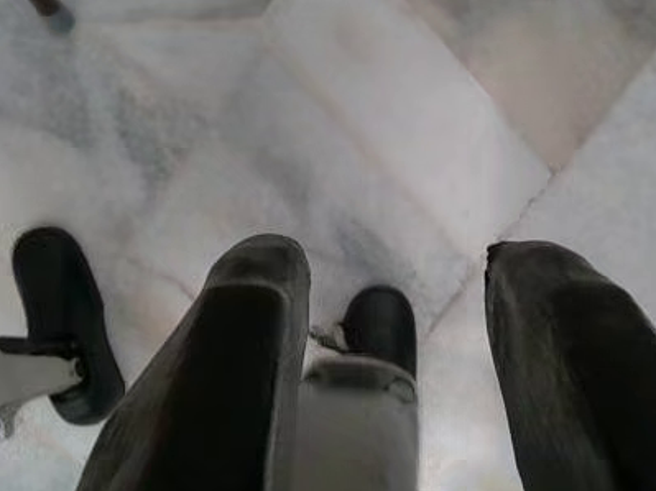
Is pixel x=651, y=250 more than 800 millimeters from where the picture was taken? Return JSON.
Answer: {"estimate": false}
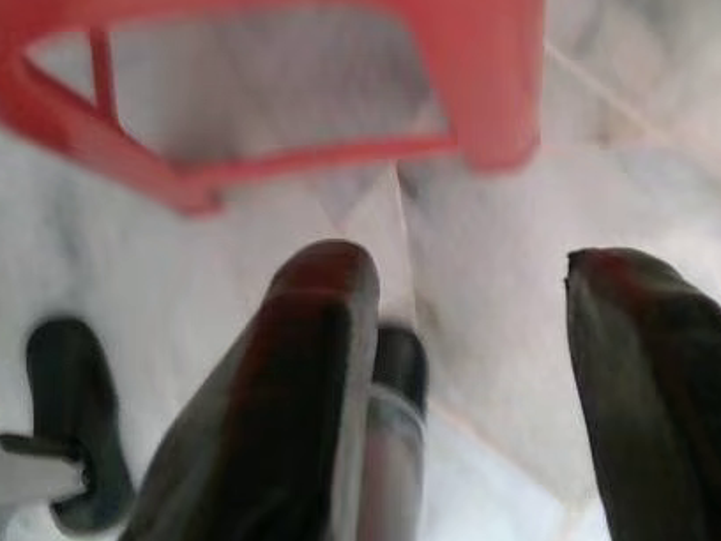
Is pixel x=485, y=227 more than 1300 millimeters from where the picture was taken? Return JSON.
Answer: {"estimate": false}
